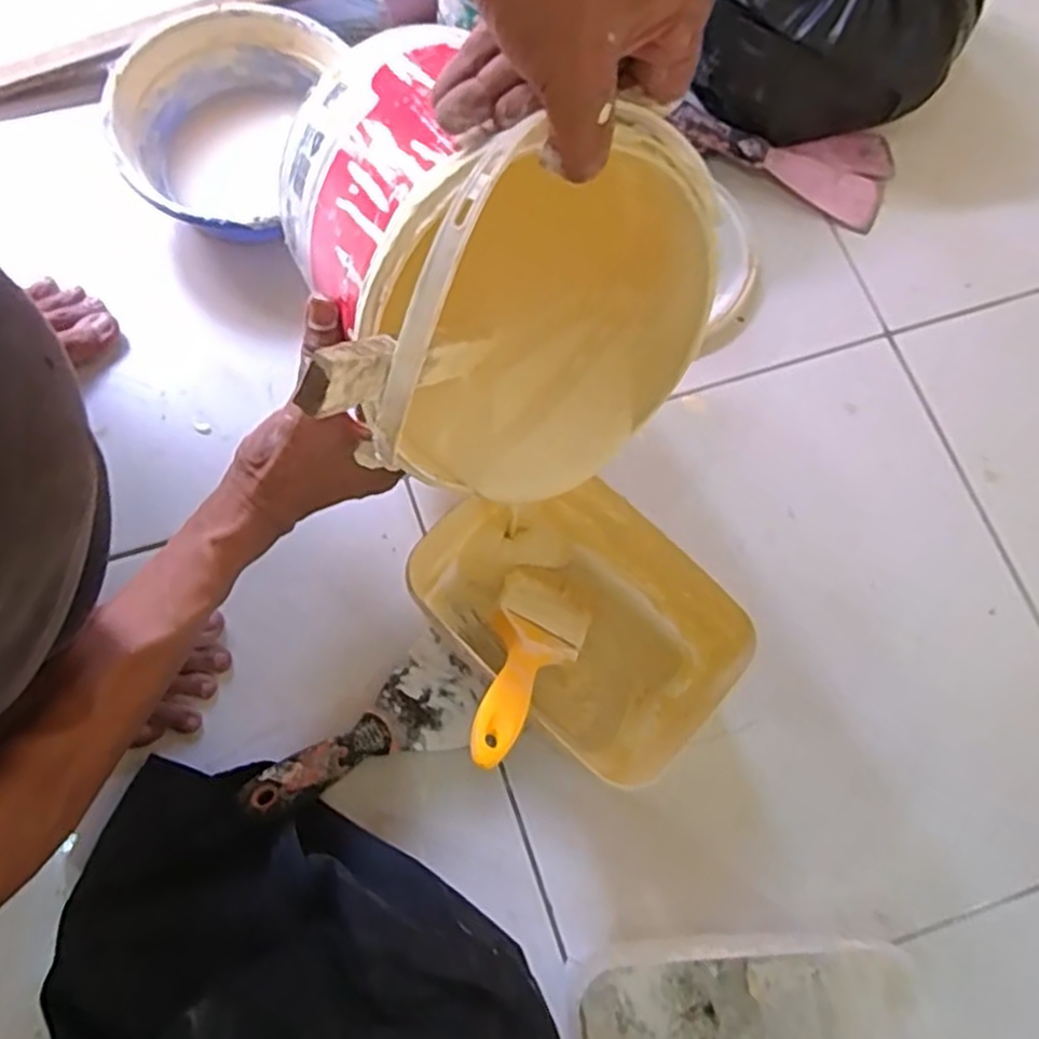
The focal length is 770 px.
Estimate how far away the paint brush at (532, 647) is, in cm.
46.2
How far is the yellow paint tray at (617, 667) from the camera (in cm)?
51.6
